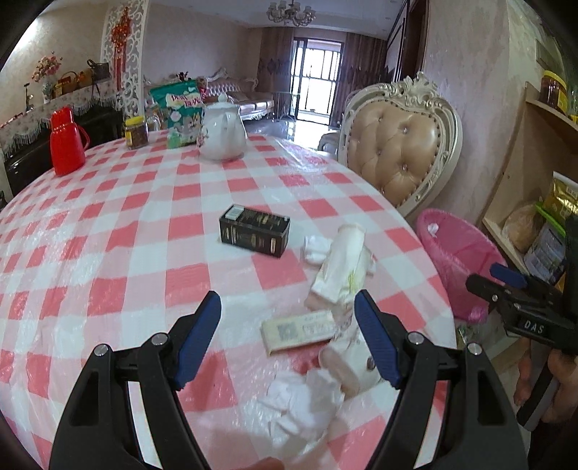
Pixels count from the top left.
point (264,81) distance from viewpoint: 468.4 centimeters.
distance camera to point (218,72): 361.2 centimeters.
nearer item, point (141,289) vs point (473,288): Point (473,288).
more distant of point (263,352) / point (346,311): Point (346,311).
